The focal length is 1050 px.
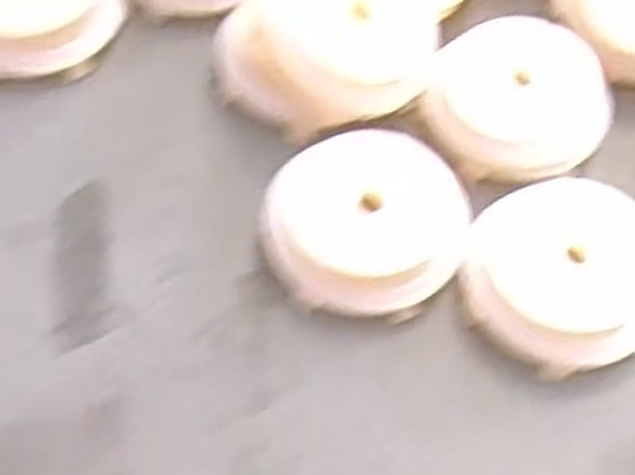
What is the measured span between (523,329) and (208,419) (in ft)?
0.301

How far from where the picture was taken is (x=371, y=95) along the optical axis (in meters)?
0.332

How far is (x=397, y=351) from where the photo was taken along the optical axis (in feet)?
0.990

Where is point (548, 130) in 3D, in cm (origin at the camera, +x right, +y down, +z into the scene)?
(7.4, -3.4, 33.2)

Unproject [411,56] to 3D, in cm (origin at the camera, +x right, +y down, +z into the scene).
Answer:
(3.1, -5.8, 33.8)

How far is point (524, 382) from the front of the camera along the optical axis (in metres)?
0.297

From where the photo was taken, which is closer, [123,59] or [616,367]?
[616,367]

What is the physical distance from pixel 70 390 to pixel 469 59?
6.31 inches

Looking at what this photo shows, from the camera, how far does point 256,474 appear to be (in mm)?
281

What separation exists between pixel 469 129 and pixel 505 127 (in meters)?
0.011

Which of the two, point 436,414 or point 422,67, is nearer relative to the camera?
point 436,414

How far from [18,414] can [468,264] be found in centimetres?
13.3

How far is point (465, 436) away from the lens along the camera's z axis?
28.9 cm

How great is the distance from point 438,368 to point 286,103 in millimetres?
95

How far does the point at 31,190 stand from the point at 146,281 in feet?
0.162

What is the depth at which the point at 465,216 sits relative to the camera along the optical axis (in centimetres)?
31.6

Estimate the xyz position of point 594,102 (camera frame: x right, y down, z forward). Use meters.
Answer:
(0.090, -0.044, 0.336)

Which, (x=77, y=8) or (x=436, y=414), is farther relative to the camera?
(x=77, y=8)

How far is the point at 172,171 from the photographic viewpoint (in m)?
0.327

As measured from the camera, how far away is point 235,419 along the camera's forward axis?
28.9 centimetres

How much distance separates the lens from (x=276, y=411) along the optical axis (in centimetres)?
29.0
